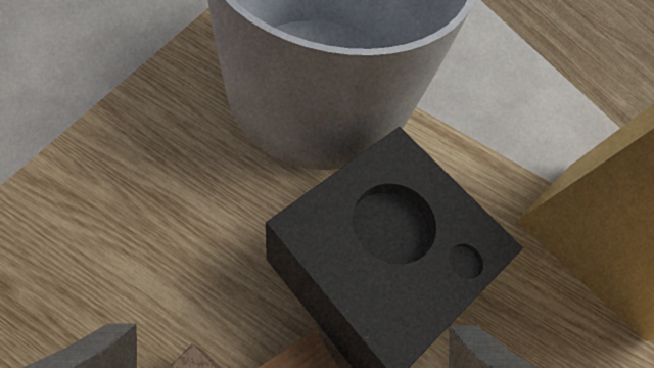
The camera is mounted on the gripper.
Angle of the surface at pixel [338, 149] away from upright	3°
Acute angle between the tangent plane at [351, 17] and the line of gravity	3°
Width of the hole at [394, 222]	0.05m
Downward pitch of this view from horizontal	63°
